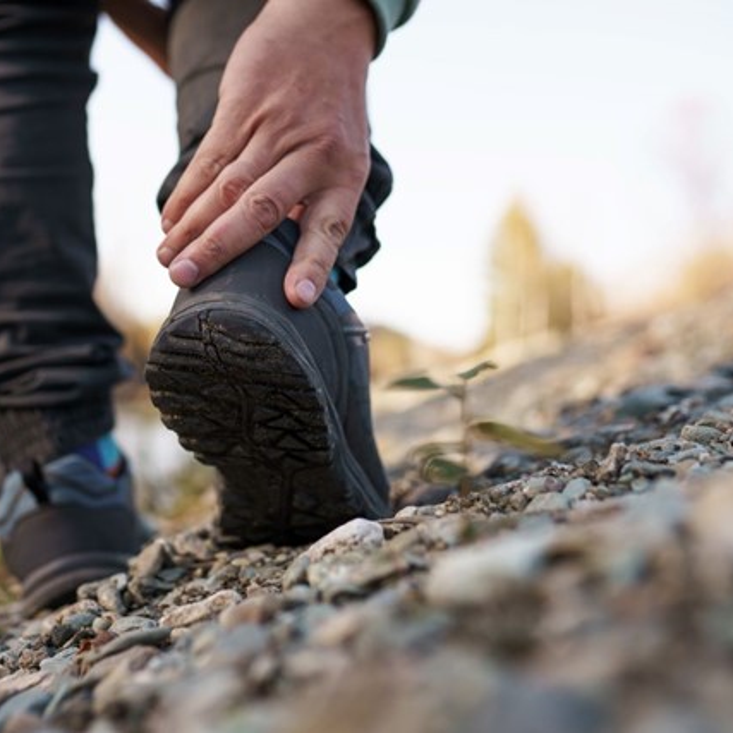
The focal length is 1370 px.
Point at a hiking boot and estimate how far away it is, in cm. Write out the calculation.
Position in the image: (272, 400)
Opposite edges: (224, 270), (320, 534)
Size in pixels = sqrt((320 - 224)^2 + (534 - 270)^2) = 281 px
True size: about 18.3 cm
Distance from the camera = focal length * true size / size in pixels = 1370 * 18.3 / 281 = 89.2 cm
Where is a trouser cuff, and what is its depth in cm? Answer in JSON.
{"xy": [38, 435], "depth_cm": 108.3}
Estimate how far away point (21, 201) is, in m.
1.09
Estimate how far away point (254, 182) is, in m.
0.91
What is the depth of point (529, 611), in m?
0.57
